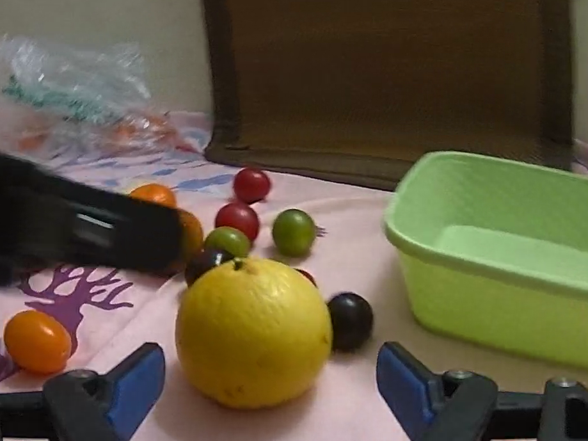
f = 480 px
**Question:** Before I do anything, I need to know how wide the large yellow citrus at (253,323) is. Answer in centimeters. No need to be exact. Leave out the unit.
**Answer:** 6

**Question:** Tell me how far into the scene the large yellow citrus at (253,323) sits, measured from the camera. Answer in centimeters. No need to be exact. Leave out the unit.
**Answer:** 17

